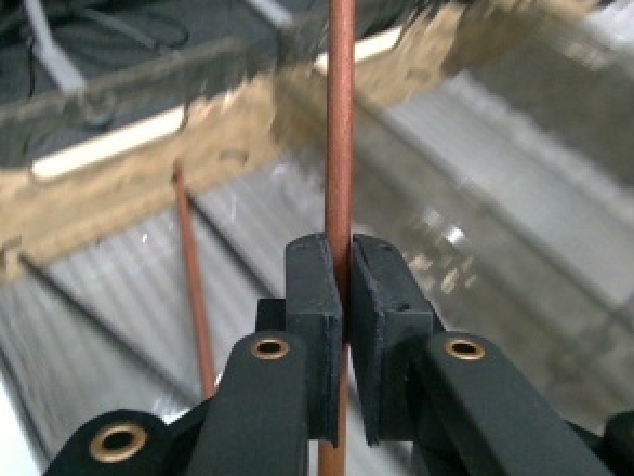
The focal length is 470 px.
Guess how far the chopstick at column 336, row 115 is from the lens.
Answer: ~10.8 cm
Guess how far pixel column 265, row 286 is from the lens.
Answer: ~24.3 cm
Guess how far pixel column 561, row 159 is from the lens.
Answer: ~33.1 cm
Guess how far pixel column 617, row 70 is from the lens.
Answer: ~29.7 cm
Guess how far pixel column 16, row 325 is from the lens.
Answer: ~20.4 cm
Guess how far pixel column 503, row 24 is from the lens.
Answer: ~32.1 cm
